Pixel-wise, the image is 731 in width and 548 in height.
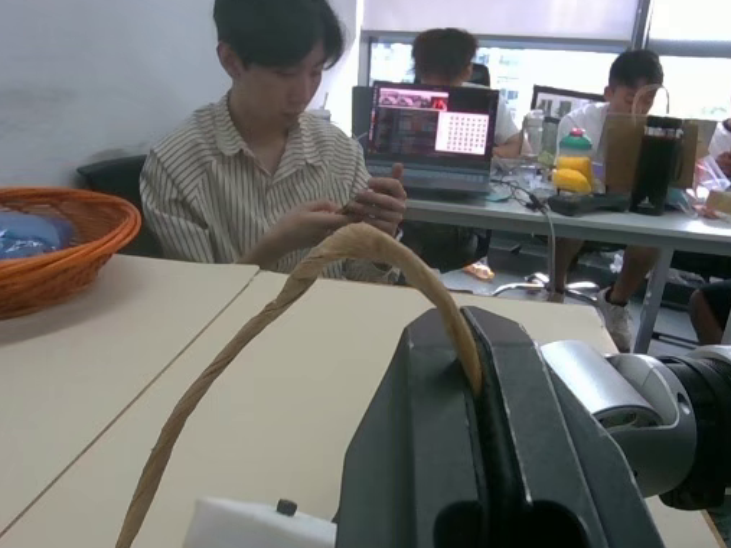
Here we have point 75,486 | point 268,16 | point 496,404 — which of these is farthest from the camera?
point 268,16

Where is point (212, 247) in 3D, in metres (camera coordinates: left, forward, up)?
(0.255, 0.966, 0.045)

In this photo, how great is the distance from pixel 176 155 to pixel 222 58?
0.174 metres

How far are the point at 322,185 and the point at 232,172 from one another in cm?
16.0

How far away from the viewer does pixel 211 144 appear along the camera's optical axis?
3.131ft

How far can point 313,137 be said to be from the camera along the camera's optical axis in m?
1.025

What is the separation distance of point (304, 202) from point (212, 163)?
167mm

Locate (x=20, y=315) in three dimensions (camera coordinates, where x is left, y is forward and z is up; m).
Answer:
(0.347, 0.585, -0.042)

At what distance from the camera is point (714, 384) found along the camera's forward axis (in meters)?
0.234

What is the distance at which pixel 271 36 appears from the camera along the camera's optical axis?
0.856 metres

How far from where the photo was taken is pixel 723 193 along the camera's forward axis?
1.213 meters

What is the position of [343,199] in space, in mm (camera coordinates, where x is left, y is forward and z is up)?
(38, 1051, 137)

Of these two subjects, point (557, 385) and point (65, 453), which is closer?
point (557, 385)

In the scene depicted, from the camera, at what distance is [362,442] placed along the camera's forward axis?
0.071 metres

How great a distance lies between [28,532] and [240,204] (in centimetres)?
68.5

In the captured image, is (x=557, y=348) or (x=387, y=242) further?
(x=557, y=348)

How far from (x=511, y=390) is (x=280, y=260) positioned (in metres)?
0.922

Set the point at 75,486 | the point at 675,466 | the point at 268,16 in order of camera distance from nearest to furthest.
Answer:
the point at 675,466
the point at 75,486
the point at 268,16

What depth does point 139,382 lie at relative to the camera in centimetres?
48.4

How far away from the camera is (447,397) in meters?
0.069

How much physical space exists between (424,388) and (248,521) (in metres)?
0.037

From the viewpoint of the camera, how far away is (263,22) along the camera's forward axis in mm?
852

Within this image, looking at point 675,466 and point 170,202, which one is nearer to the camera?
point 675,466
